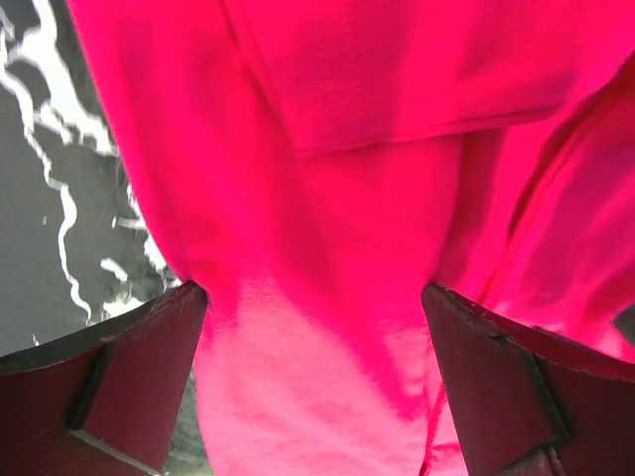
Along the gripper's pointing direction, how far is the fingertip plane from the red cloth at (x=331, y=156), in millimeters?
12 mm

Estimate the left/right move needed to align the gripper with the red cloth at (x=331, y=156). Measure in millimeters.
6 mm to the right

